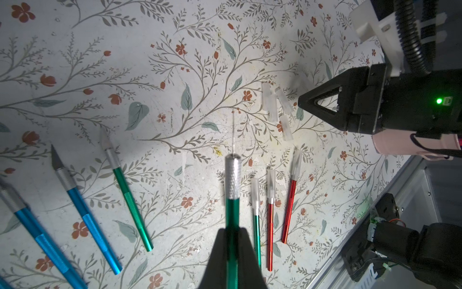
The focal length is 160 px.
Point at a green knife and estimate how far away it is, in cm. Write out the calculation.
Pixel: (106, 146)
Edge pixels: (101, 132), (151, 250)
Apparent span = √((151 - 101)² + (250 - 132)²) = 128 px
Real span ≈ 13.2 cm
Distance from the camera = focal length · real span / apparent span = 160 · 13.2 / 128 = 16.5 cm
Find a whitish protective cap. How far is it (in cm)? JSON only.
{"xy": [297, 155], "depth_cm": 27.1}
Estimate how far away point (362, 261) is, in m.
0.317
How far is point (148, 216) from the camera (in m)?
0.186
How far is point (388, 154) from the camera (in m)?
0.394
